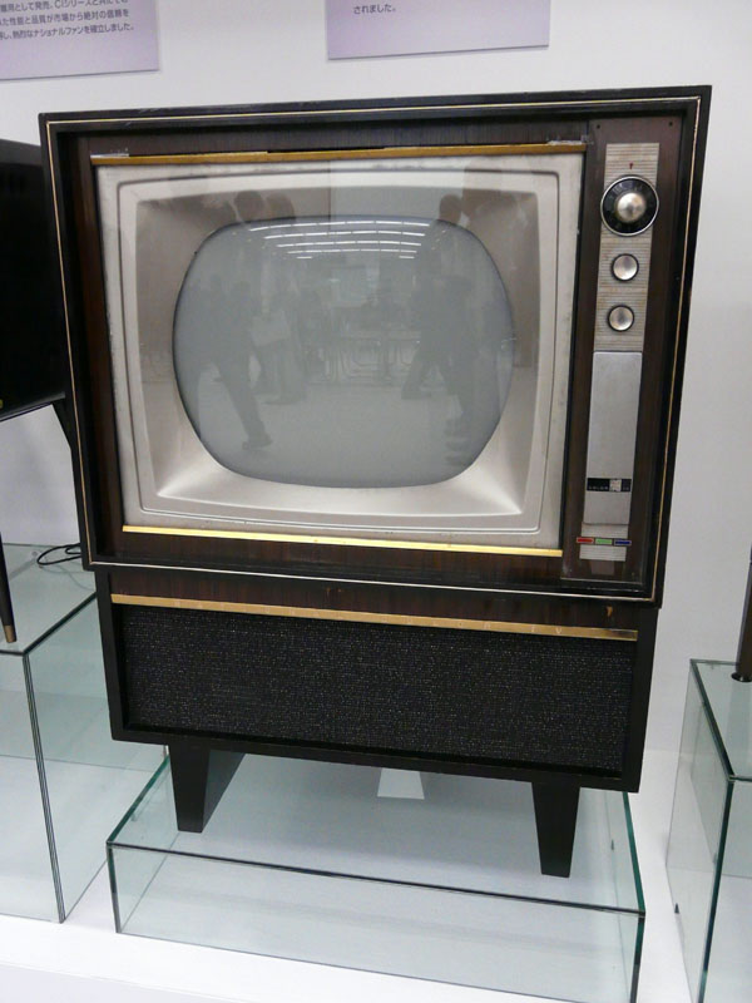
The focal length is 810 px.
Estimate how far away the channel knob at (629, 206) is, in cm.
94.7
